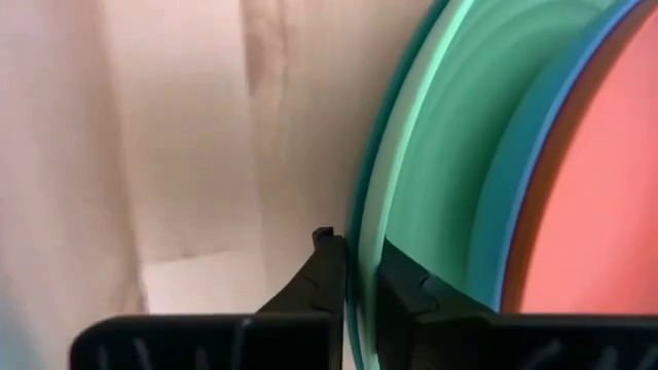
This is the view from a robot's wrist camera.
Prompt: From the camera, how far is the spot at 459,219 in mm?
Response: 129mm.

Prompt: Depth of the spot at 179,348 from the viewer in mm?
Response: 36mm.

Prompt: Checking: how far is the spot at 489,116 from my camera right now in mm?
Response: 128mm.

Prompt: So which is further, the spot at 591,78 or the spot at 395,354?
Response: The spot at 591,78.

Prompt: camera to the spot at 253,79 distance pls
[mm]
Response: 121mm.

